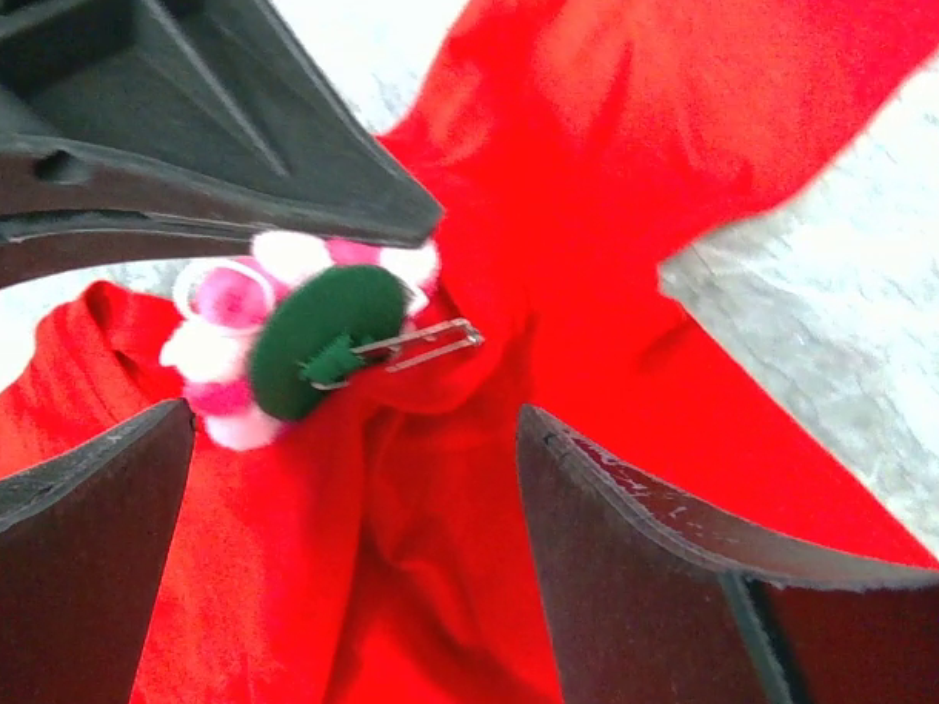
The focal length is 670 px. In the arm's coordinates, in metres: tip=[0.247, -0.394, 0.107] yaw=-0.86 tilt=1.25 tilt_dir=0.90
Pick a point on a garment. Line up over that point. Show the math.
Garment: pixel (645, 96)
Where the gripper would land: (488, 467)
Offset right in the image: about 0.063 m
Offset up in the image: about 0.124 m
Image right, in the arm's axes = (cos(yaw), sin(yaw)) = (cos(-0.86), sin(-0.86)) = (0.652, -0.758)
Image up, in the arm's axes = (-sin(yaw), cos(yaw)) = (0.758, 0.652)
Move = offset right * image right + offset up * image up = 0.063 * (0.652, -0.758) + 0.124 * (0.758, 0.652) = (0.135, 0.033) m
Target = tip + move = (0.247, -0.394) + (0.135, 0.033) = (0.382, -0.361) m
Distance to move = sqrt(0.135^2 + 0.033^2) = 0.139 m
Already lined up (within 0.02 m)? 0.139 >= 0.02, so no
